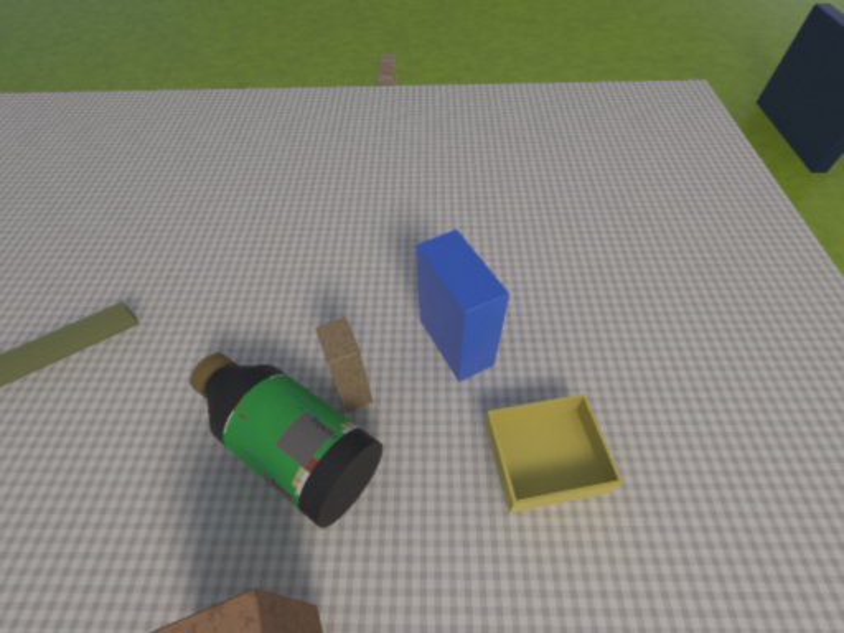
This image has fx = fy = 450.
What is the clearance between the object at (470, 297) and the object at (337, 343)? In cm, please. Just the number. 6
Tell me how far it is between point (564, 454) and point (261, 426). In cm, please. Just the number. 19
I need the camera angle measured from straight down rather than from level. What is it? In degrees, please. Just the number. 36
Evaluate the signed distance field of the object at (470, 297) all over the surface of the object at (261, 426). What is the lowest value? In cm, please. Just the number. 8
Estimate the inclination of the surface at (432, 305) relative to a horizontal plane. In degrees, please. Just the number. 90
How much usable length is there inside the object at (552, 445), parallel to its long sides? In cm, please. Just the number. 6
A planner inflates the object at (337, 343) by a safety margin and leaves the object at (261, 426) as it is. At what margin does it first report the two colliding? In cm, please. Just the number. 1
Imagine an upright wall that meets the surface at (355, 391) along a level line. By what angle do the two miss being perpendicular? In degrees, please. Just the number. 90
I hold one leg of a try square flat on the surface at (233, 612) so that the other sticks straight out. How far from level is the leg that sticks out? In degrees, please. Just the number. 90
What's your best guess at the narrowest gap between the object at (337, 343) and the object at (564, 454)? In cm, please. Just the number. 8
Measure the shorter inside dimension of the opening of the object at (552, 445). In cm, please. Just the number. 6
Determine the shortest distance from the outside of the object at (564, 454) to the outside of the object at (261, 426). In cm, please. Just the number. 7
